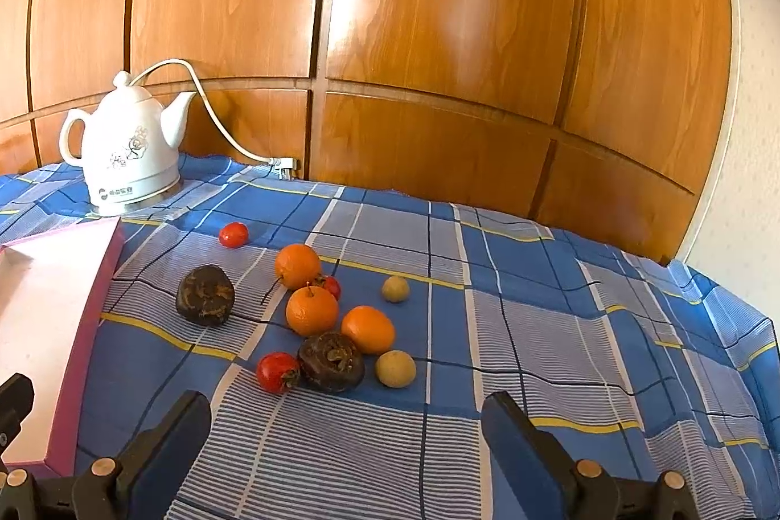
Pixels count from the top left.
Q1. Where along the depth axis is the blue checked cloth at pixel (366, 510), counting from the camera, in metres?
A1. About 0.156 m.

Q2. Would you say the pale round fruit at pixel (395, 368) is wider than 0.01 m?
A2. Yes.

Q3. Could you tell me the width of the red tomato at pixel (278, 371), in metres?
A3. I'd estimate 0.028 m.

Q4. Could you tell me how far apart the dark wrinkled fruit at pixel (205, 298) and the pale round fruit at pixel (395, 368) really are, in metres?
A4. About 0.149 m, straight-line.

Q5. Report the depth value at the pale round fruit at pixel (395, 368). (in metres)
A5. 0.230 m.

